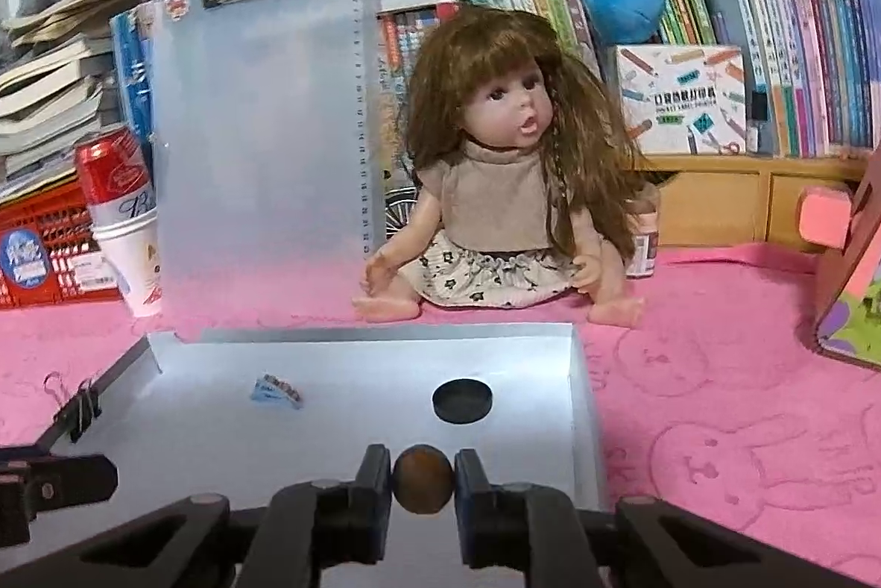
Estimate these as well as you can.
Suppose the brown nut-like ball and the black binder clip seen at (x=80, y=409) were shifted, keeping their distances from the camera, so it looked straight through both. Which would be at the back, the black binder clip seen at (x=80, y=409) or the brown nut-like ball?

The black binder clip

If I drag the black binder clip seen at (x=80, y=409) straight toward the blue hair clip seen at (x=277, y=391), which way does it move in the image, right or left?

Right

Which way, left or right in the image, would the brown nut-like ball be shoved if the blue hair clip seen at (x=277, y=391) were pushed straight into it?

Right

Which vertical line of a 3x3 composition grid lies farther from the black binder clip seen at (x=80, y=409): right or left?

Right

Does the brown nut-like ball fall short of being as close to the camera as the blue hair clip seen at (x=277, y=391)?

No

